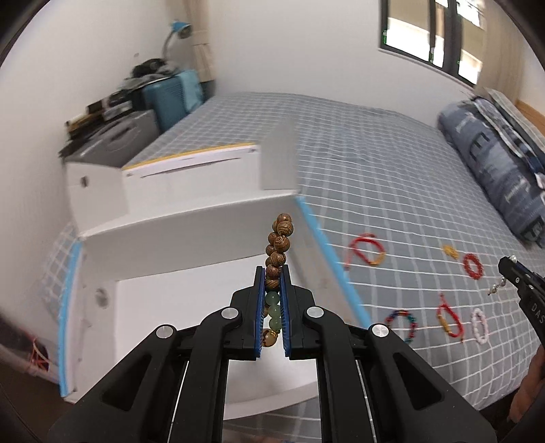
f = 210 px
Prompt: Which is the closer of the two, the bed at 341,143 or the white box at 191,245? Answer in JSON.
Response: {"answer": "white box"}

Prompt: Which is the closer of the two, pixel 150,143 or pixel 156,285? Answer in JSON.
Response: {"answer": "pixel 156,285"}

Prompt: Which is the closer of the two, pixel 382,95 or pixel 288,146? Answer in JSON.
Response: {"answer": "pixel 288,146"}

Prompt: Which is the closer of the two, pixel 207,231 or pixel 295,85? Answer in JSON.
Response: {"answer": "pixel 207,231"}

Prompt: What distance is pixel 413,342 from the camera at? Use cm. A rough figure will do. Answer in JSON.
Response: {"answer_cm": 23}

